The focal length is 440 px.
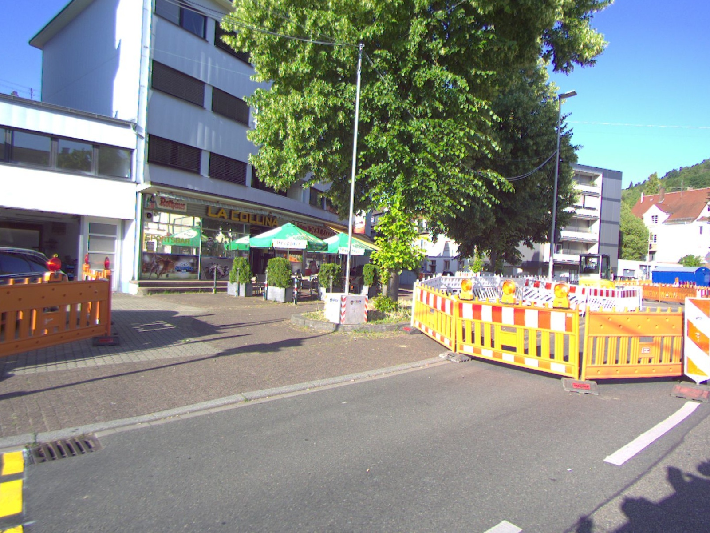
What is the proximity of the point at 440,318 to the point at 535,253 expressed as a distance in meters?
48.8

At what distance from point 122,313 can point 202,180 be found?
8.88 meters

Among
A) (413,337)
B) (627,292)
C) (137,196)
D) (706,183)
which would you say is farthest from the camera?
(706,183)

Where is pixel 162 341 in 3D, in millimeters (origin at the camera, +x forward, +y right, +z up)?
(7518, -3356, -1252)

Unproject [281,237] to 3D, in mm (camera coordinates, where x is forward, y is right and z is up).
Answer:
(16222, -2759, 1045)

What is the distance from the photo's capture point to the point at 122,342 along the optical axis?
7307 mm

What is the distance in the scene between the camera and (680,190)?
7369 cm

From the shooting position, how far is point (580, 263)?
1878cm

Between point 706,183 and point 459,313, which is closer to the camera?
point 459,313

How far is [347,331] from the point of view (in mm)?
9352

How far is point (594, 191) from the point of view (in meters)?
54.1

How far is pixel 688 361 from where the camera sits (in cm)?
695

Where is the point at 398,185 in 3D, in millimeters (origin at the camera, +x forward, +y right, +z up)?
(11139, 1101, 1961)

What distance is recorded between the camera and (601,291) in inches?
654

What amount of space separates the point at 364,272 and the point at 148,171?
31.5 ft

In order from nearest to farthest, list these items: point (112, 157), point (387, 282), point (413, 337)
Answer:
point (413, 337), point (387, 282), point (112, 157)

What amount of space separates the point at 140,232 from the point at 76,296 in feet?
33.1

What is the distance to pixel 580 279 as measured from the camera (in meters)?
18.7

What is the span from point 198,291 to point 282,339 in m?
9.75

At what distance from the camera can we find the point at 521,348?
901cm

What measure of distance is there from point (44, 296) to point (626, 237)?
78271mm

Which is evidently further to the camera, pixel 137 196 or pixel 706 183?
pixel 706 183

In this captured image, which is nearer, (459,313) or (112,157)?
(459,313)
